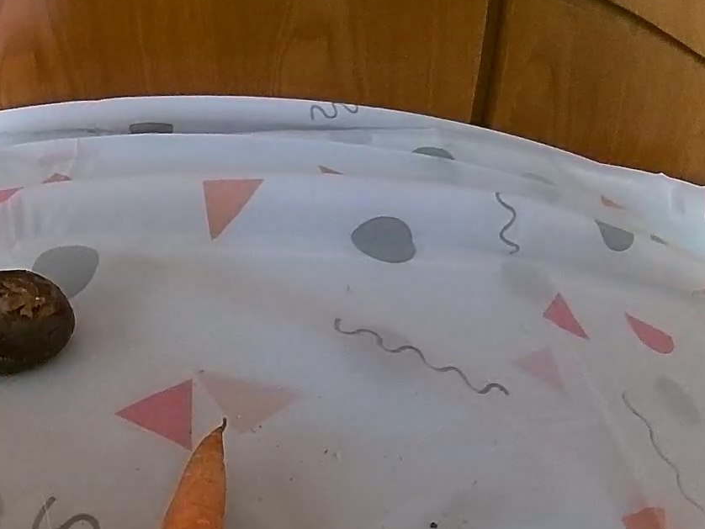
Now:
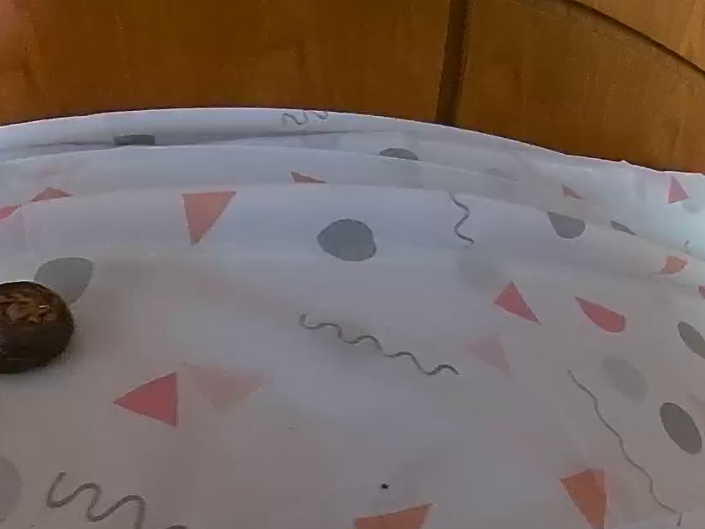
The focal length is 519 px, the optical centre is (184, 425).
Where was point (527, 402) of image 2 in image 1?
[583, 428]
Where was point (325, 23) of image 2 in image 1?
[358, 12]
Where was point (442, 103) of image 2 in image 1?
[478, 103]
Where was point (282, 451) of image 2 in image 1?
[315, 480]
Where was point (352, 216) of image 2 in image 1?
[390, 213]
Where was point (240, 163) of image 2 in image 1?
[264, 154]
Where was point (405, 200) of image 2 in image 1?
[447, 198]
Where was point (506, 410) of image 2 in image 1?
[562, 438]
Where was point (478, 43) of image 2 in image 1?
[516, 41]
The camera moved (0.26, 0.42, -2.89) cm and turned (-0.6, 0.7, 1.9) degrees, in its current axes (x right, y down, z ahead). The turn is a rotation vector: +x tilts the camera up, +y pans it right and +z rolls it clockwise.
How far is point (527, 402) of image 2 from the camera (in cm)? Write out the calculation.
In image 1: (583, 428)
Lens distortion: too large to triangulate
Depth by eye ≈ 17.6 cm
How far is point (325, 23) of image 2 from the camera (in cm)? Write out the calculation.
In image 1: (358, 12)
Lens distortion: too large to triangulate
Depth by eye ≈ 27.6 cm
